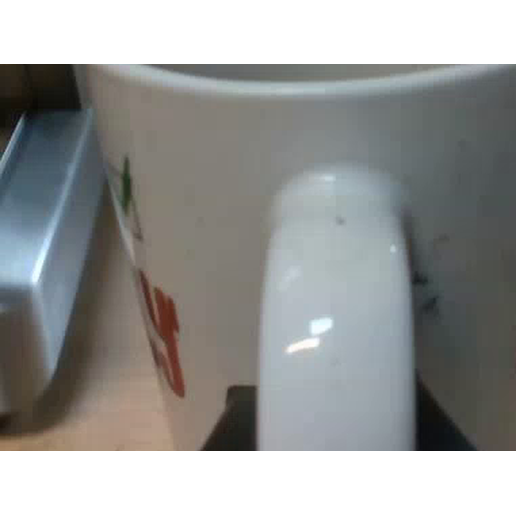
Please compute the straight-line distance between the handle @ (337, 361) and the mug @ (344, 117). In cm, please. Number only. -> 3.5
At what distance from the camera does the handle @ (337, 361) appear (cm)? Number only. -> 8.6
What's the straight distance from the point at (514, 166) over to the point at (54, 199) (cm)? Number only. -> 21.4
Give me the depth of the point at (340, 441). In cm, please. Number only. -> 8.2
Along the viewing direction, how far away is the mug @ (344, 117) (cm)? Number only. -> 10.6
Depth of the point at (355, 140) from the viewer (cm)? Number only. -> 10.8
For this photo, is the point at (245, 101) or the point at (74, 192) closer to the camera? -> point at (245, 101)
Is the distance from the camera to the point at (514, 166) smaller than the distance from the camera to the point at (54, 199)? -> yes
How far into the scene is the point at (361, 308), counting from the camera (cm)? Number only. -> 9.0
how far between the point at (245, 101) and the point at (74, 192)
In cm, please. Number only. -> 22.0
